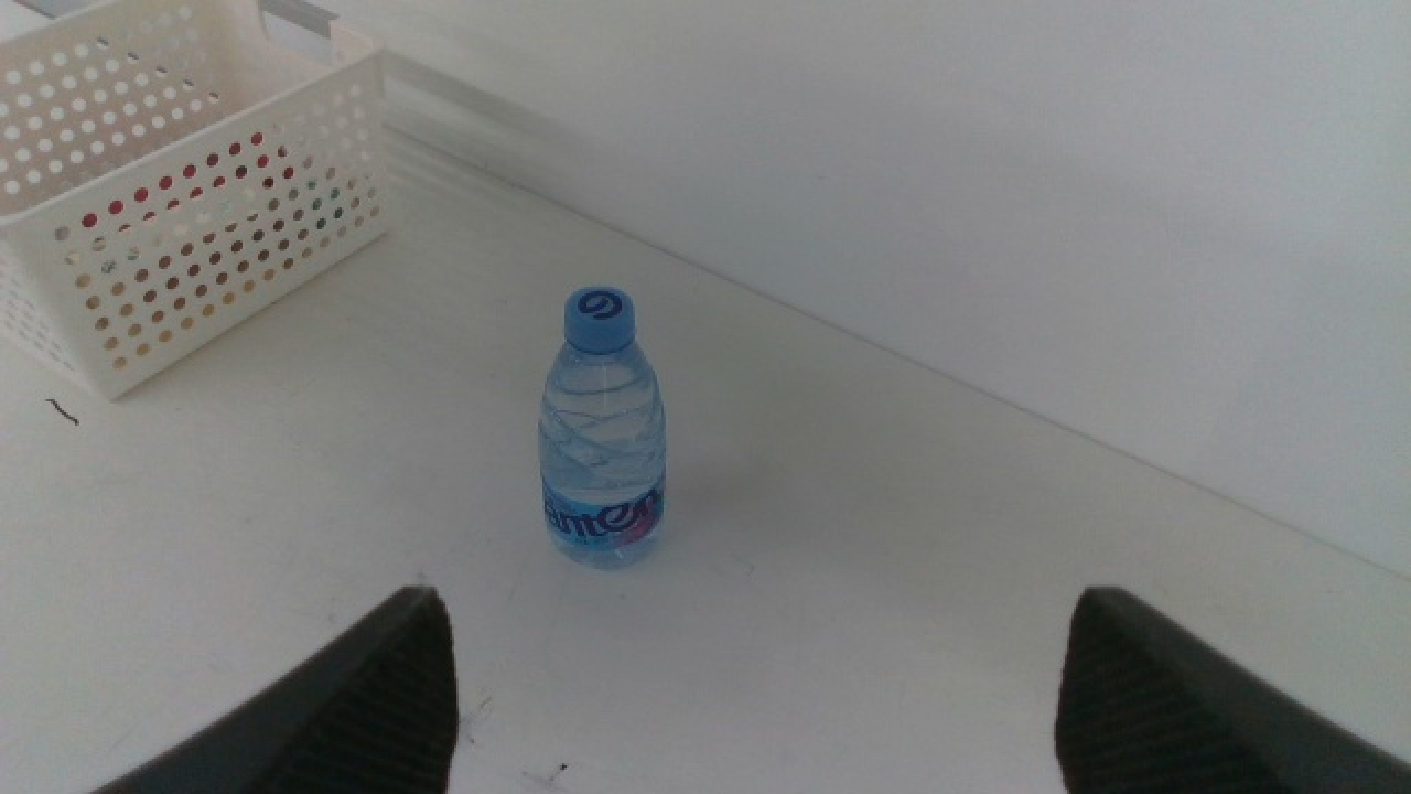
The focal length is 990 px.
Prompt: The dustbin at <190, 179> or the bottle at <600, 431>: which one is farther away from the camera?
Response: dustbin

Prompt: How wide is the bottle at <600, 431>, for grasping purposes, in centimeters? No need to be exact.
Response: 6

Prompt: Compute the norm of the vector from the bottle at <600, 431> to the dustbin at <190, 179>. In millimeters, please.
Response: 293

